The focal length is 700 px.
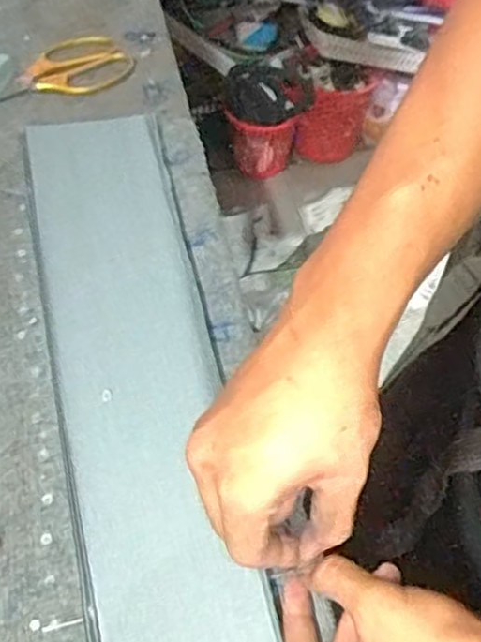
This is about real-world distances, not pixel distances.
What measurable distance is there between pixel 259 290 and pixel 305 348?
4.598 feet

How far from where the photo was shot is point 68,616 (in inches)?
15.07

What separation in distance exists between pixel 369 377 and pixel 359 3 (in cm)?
180.3

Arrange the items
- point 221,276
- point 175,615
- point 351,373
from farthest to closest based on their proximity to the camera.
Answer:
point 221,276, point 175,615, point 351,373

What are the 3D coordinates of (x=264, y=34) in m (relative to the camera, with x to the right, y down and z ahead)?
(0.063, -0.757, 1.918)

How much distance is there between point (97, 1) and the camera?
81.2 centimetres

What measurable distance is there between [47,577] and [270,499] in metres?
0.16

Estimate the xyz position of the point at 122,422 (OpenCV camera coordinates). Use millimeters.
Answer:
(-75, 65, 441)

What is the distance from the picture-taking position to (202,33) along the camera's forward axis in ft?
6.09

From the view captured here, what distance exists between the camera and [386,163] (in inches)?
13.98

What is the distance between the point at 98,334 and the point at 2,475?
116mm

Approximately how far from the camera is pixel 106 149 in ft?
2.04

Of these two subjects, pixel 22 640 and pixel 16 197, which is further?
pixel 16 197

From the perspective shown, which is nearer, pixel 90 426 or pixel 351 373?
pixel 351 373

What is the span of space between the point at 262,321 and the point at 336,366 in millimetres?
1336

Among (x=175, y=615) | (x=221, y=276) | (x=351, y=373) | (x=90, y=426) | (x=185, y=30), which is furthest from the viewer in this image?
(x=185, y=30)

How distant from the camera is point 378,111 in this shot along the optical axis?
195.9 cm

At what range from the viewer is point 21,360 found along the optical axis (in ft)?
1.63

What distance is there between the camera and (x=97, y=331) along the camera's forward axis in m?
0.49

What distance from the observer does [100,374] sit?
464mm

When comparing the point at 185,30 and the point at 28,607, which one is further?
the point at 185,30

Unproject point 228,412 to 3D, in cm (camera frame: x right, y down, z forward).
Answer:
(-0.6, 4.6, 34.6)

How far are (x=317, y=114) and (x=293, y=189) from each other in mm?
206
